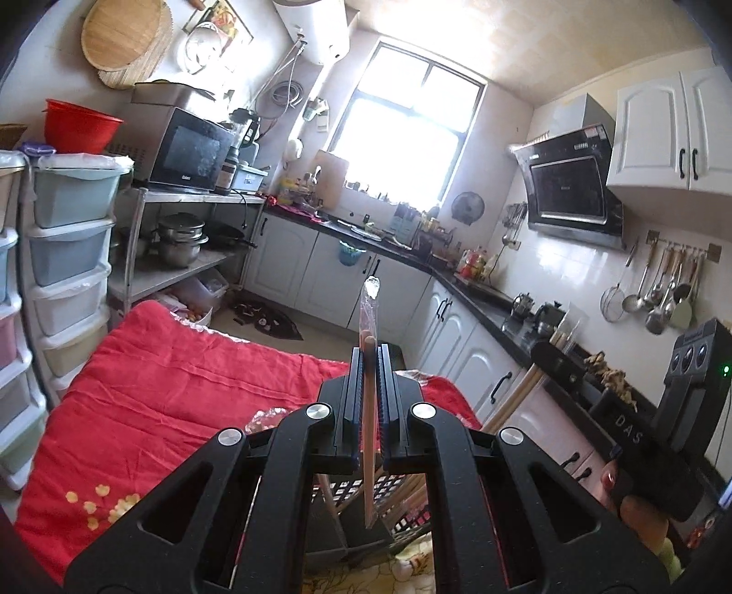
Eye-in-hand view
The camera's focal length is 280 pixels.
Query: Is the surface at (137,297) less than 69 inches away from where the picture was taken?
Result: Yes
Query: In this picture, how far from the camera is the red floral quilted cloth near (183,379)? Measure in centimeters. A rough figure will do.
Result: Depth: 38 centimeters.
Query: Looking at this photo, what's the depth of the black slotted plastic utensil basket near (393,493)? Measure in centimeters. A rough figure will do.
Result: That's 26 centimeters.
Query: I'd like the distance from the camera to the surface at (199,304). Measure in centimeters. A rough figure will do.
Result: Estimated at 129 centimeters.
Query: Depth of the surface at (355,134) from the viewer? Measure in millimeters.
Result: Around 2258 millimeters.
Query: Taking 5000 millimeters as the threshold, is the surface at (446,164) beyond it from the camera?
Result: No
